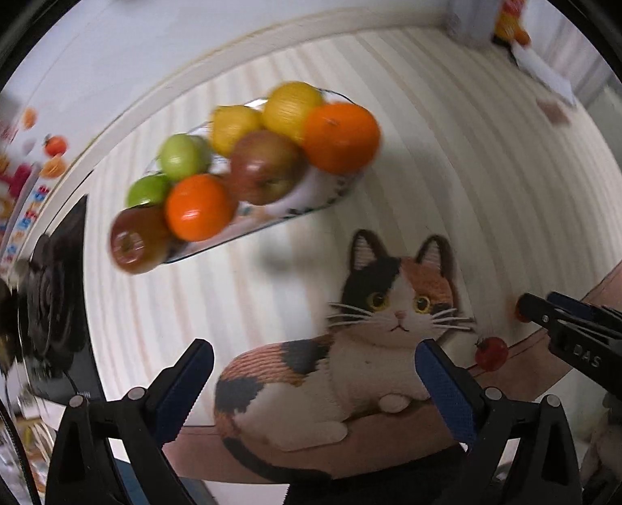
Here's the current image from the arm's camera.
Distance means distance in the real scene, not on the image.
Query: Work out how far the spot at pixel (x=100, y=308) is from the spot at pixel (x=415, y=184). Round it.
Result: 0.44 m
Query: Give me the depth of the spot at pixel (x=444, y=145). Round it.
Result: 0.22 m
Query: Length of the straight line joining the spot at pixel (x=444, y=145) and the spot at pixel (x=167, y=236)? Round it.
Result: 0.29 m
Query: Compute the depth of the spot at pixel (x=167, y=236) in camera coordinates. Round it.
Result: 0.20 m
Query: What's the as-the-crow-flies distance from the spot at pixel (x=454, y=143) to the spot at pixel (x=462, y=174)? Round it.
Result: 0.04 m
